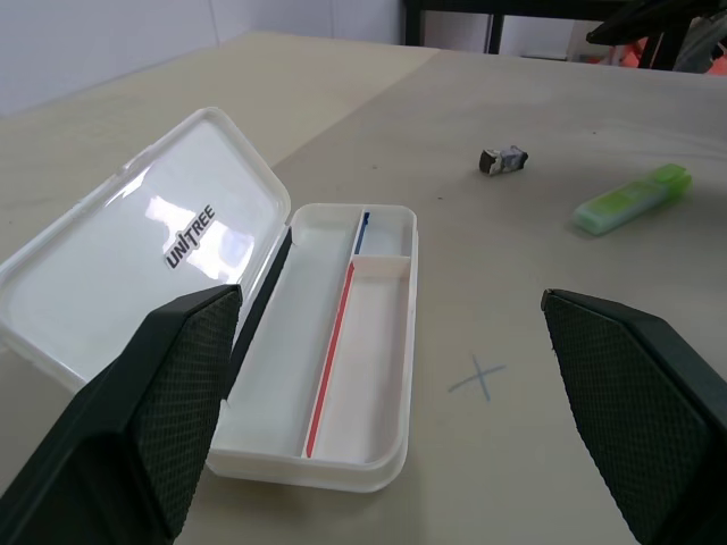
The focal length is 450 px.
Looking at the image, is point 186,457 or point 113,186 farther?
point 113,186

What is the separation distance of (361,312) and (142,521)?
170mm

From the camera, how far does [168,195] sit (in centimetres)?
19.2

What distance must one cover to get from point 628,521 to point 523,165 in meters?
0.333

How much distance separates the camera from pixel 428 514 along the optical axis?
0.152 metres

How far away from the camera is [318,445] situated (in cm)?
17.7

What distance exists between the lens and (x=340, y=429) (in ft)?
0.596

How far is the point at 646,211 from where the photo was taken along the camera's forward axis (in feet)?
1.025

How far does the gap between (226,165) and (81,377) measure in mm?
129

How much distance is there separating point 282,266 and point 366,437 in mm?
117

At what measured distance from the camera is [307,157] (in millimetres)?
393

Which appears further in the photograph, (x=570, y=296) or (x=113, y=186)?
(x=113, y=186)

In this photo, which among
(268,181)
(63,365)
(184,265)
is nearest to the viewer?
(63,365)

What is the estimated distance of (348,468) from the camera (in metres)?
0.153

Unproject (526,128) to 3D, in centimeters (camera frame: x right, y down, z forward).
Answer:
(15.8, -14.1, 43.0)

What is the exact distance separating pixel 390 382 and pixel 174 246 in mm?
110

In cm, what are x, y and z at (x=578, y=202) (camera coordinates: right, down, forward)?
(15.6, -5.2, 32.2)

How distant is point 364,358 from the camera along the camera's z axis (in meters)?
0.210

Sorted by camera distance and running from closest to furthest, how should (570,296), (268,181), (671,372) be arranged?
(671,372) < (570,296) < (268,181)

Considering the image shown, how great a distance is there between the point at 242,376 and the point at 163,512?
140mm

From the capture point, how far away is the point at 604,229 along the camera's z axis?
0.291 m

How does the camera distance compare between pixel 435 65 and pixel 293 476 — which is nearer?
pixel 293 476

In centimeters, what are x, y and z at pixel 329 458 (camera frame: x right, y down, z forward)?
(-1.3, 7.1, 17.3)
